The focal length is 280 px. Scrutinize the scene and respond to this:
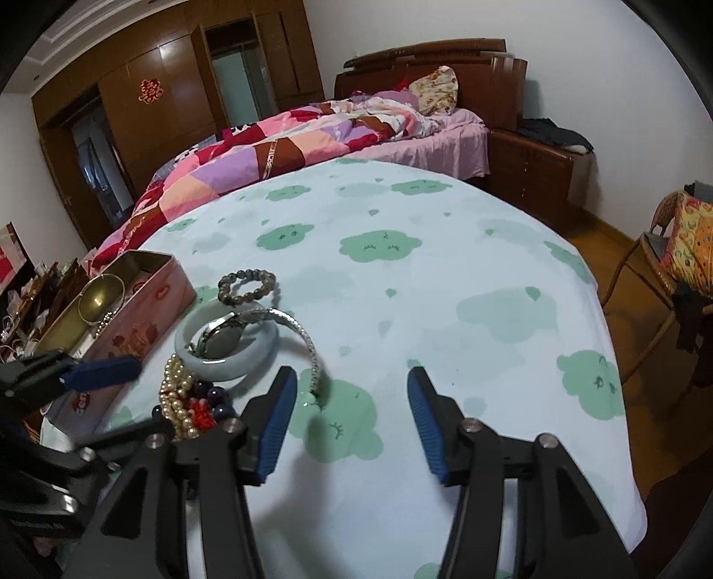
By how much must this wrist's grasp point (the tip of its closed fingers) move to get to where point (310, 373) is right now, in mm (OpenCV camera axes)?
(-23, 4, 28)

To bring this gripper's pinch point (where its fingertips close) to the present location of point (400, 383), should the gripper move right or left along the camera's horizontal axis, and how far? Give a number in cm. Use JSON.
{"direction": "right", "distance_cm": 2.6}

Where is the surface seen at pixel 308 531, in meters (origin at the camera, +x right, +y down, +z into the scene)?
(-0.017, 0.099, 0.087)

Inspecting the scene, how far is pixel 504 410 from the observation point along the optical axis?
0.109 metres

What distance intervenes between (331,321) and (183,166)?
122.0cm

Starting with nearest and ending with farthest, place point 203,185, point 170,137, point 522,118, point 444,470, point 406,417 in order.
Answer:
point 444,470
point 406,417
point 203,185
point 522,118
point 170,137

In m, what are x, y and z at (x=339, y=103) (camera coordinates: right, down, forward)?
(-0.053, -1.307, 1.426)

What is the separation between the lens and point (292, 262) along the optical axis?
0.241 meters

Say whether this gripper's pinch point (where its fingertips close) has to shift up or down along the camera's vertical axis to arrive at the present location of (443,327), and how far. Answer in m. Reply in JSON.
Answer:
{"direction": "up", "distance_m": 0.023}

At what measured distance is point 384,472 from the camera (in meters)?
0.103

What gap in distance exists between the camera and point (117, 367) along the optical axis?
0.404ft

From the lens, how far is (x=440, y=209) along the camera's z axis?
0.250 m

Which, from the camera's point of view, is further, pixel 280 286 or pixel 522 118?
pixel 522 118

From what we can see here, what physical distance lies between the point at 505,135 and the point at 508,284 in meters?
1.437

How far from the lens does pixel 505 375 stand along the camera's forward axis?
121 millimetres

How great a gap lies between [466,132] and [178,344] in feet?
4.981

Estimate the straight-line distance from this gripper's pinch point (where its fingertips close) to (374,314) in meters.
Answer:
0.060

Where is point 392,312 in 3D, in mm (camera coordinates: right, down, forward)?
(29, 6, 176)

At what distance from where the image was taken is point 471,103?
1.177 metres

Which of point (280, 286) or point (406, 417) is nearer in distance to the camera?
point (406, 417)

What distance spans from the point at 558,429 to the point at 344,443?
106 millimetres

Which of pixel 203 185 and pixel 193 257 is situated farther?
pixel 203 185

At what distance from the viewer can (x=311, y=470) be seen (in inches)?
4.35

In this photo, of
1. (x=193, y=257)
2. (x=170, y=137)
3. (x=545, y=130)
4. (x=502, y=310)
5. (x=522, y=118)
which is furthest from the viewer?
(x=170, y=137)

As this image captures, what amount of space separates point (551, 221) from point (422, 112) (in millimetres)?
937

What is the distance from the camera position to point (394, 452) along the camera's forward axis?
4.31 inches

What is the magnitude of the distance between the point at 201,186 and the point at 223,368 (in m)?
0.907
